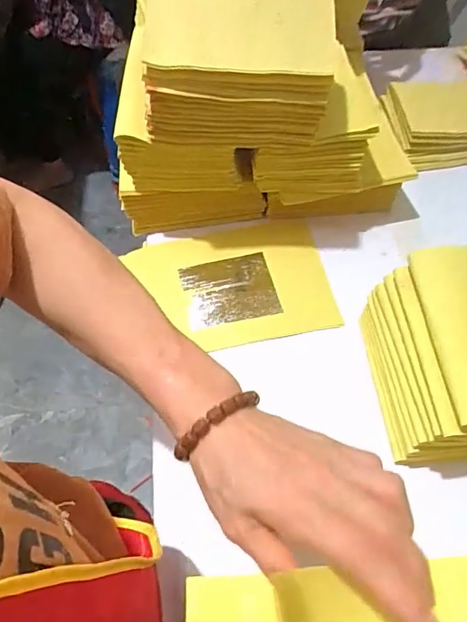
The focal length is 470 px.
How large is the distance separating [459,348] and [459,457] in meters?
0.099

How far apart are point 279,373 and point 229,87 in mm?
284

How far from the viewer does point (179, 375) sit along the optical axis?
10.50 inches

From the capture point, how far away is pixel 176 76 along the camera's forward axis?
393 millimetres

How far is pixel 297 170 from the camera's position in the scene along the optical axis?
510 mm

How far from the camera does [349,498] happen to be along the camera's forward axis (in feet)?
0.736

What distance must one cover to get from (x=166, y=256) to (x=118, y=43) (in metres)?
1.239

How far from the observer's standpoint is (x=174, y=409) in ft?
0.849

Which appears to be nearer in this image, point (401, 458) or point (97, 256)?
point (97, 256)

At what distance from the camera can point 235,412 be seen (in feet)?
0.848

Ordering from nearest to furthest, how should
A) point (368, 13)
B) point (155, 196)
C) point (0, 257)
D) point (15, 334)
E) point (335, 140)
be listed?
point (0, 257)
point (335, 140)
point (155, 196)
point (368, 13)
point (15, 334)

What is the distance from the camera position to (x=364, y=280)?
570mm

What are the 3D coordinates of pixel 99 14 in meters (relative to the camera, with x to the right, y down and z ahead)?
(-0.397, -0.879, 1.426)

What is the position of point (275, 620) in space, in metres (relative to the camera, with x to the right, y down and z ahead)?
(0.022, 0.159, 0.236)

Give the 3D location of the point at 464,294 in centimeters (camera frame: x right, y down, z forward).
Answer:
(21.2, -1.5, 42.3)

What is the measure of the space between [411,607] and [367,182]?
441 millimetres

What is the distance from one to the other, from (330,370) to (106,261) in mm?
298

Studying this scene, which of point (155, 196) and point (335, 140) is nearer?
point (335, 140)

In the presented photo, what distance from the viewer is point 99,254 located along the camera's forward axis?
309mm

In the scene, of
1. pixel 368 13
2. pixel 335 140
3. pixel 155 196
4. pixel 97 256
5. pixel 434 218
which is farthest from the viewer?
pixel 368 13

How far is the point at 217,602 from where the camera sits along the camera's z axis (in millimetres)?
236

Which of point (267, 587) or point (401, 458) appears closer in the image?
point (267, 587)

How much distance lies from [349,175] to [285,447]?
36.9cm
